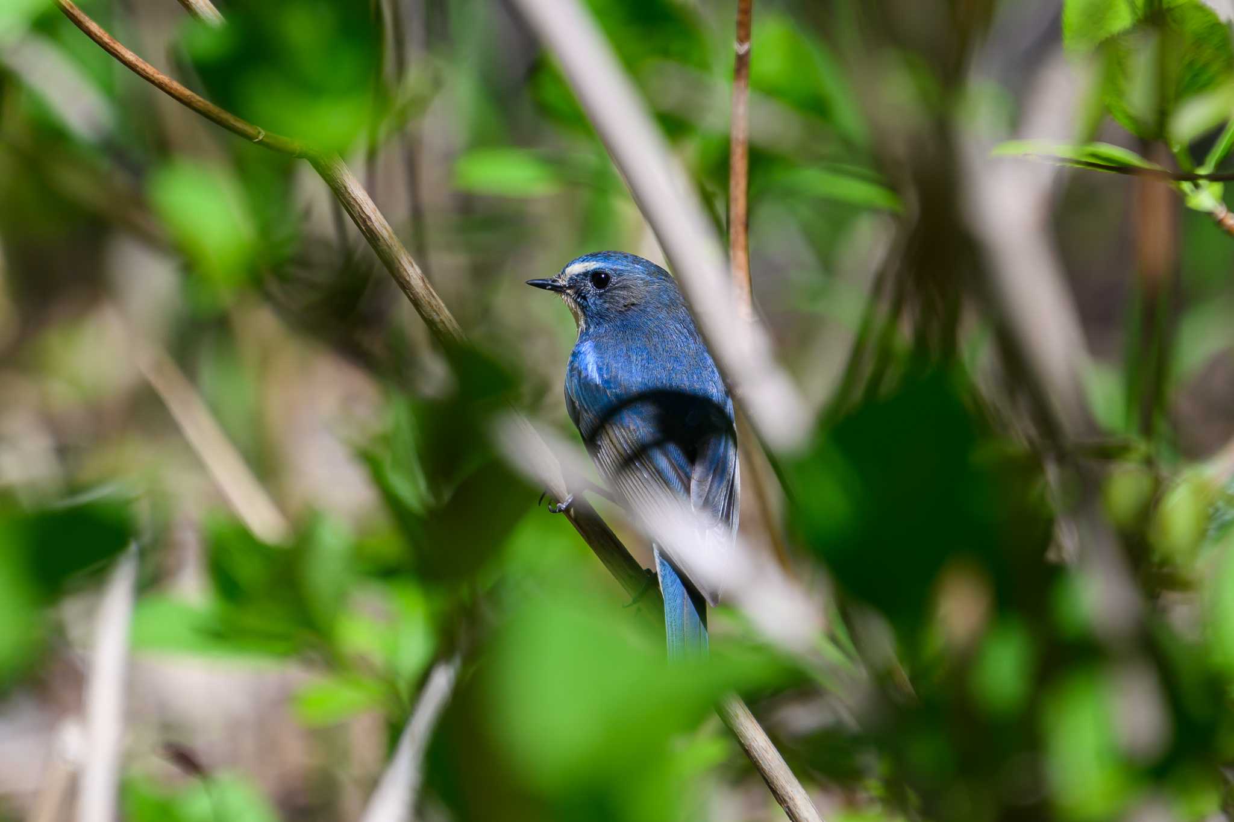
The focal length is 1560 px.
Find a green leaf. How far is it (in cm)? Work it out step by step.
Pixel: (1074, 153)
Opposite edges: (995, 147), (1163, 169)
Size in the image = √((1163 − 995)² + (169 − 147)²) = 169 px
Real size ≈ 5.0 cm
Depth = focal length × real size / size in the image = 1560 × 5.0 / 169 = 46.2 cm
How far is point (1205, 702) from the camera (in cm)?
45.5
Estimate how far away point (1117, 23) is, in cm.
44.5
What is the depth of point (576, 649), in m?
0.33
